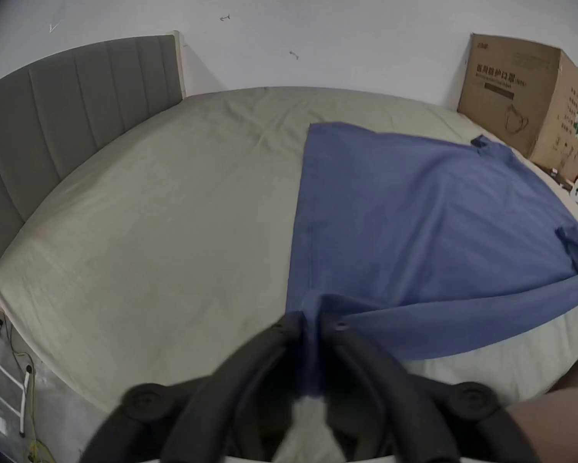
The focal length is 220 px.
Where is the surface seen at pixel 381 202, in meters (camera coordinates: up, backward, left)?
(0.033, -0.240, -0.108)

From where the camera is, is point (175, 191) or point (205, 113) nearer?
point (175, 191)

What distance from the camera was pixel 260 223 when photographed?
22.7cm

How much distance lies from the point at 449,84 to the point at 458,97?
0.10 meters

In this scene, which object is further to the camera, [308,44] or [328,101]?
[308,44]

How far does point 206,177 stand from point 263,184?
0.300 feet

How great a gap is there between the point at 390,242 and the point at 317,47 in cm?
105.9

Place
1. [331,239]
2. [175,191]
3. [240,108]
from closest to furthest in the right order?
[331,239] < [175,191] < [240,108]

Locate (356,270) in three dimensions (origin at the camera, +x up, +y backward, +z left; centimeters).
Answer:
(-3.3, -17.8, -5.7)

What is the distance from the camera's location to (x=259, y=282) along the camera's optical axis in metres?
0.18

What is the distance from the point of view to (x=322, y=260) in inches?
7.48

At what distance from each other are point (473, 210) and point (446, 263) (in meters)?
0.13

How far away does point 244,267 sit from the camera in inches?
7.41

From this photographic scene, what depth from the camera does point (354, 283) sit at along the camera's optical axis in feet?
0.55

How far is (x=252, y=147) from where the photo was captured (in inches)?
14.48

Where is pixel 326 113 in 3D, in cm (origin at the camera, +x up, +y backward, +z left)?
(31.7, -52.7, -9.6)

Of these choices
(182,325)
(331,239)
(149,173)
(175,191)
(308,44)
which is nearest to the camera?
(182,325)

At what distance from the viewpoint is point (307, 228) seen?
0.22 meters

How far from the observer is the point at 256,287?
174 mm

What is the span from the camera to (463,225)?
0.687ft

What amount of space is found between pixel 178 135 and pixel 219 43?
2.534 ft

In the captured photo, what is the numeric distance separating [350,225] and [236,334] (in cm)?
14.9

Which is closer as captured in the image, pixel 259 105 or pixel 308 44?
pixel 259 105
